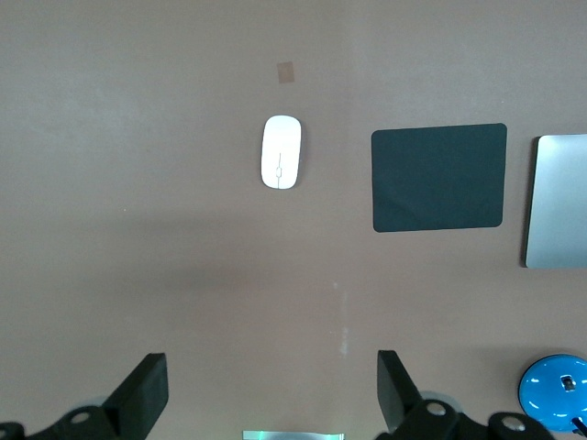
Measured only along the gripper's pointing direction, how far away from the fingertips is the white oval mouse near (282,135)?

Still 40.3 cm.

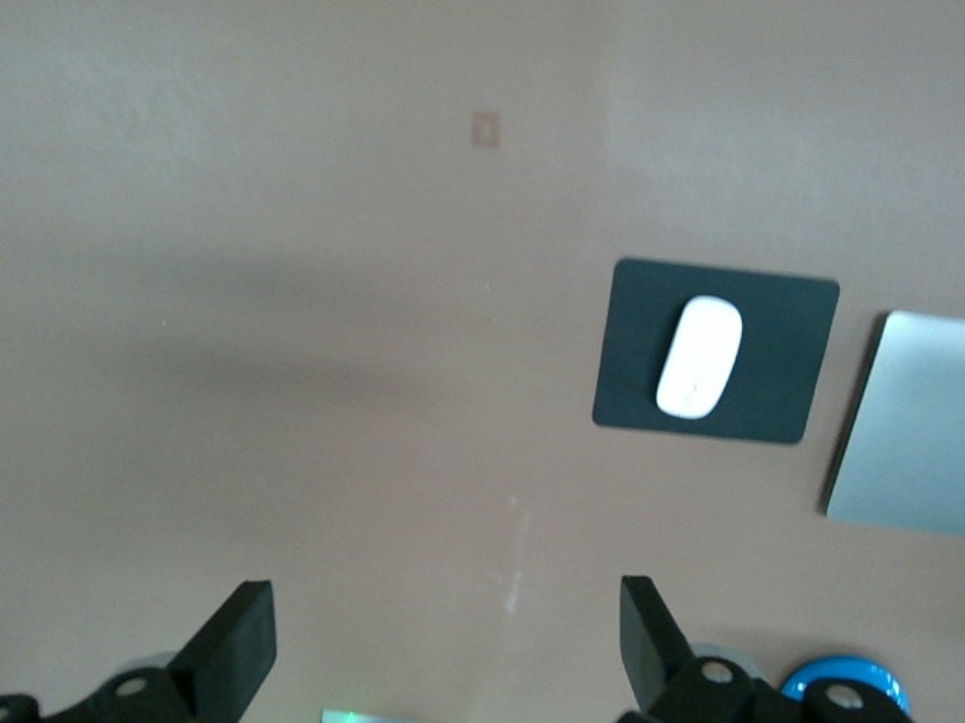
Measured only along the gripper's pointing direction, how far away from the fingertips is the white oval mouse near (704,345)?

Still 36.9 cm.

